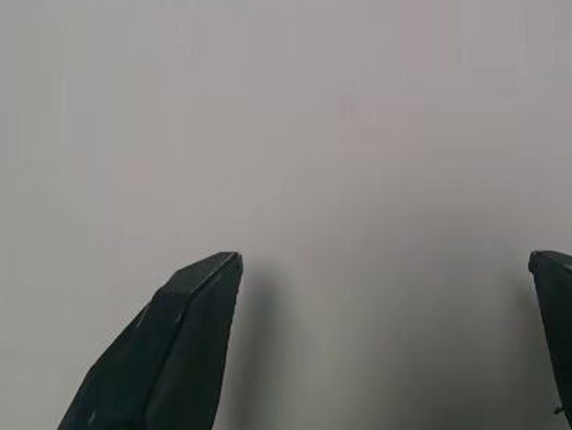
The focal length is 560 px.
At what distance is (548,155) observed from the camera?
0.502 feet

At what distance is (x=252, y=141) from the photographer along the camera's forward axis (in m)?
0.15

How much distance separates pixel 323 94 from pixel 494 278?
0.07m

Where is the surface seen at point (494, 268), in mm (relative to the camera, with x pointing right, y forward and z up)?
(57, 148, -14)

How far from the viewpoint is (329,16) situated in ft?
0.50

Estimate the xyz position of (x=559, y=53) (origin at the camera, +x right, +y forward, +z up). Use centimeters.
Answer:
(7.9, 15.7, 4.7)

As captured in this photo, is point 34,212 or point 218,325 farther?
point 34,212

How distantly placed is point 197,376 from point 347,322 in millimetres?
55

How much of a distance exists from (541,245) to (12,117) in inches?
5.57

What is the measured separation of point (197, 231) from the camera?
0.14 metres

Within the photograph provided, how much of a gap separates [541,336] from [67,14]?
0.493 ft

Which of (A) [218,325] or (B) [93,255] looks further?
(B) [93,255]

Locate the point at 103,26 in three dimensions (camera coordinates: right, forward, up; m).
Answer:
(-0.046, 0.147, 0.048)

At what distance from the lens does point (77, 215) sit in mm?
142

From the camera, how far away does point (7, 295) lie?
138 millimetres

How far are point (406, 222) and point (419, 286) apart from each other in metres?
0.02

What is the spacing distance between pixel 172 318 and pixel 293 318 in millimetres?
54

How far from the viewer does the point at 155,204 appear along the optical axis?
0.14 metres

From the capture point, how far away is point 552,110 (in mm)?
155

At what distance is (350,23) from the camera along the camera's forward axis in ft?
0.50
